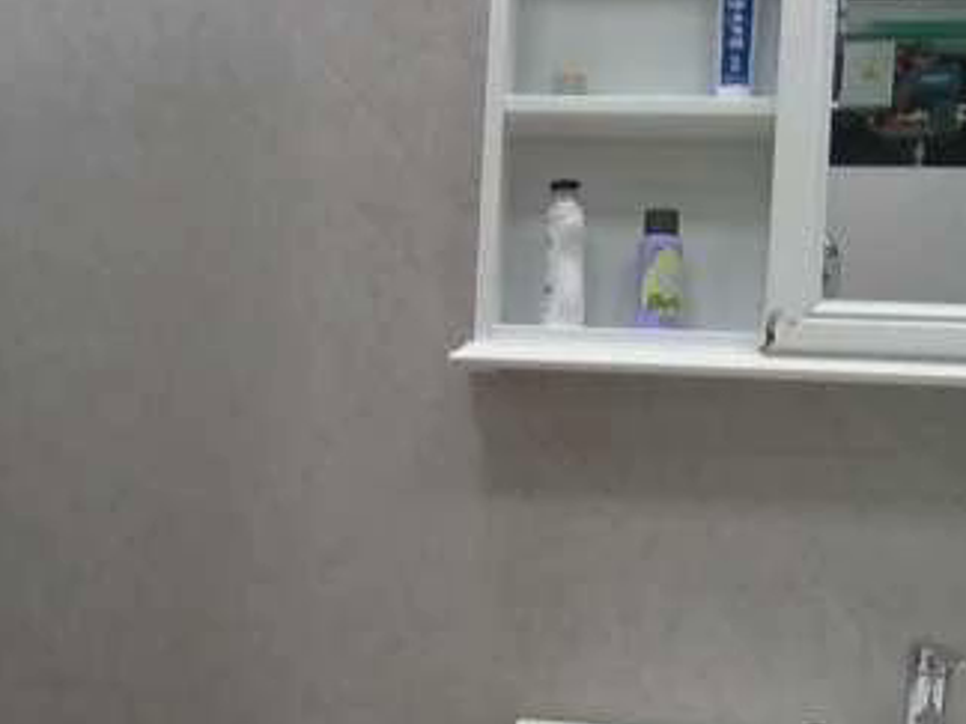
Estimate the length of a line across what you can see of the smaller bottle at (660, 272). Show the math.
True size ≈ 11.3 cm
Edges: (660, 210), (660, 326)
Size in the image = 326 − 210 = 116 px
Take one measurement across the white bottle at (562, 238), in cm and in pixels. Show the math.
True size ≈ 14.4 cm
Edges: (562, 180), (562, 326)
Size in the image = 326 − 180 = 146 px
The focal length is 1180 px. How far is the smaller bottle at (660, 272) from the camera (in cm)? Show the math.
Distance from the camera = focal length × true size ÷ size in the image = 1180 × 11.3 ÷ 116 = 114.9 cm
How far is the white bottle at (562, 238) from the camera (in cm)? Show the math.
Distance from the camera = focal length × true size ÷ size in the image = 1180 × 14.4 ÷ 146 = 116.4 cm
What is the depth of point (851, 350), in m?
1.066
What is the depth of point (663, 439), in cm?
120.4
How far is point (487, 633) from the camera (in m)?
1.243
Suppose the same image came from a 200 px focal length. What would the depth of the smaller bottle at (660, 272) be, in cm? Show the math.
Distance from the camera = focal length × true size ÷ size in the image = 200 × 11.3 ÷ 116 = 19.5 cm
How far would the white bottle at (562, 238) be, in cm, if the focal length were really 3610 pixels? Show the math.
Distance from the camera = focal length × true size ÷ size in the image = 3610 × 14.4 ÷ 146 = 356.1 cm
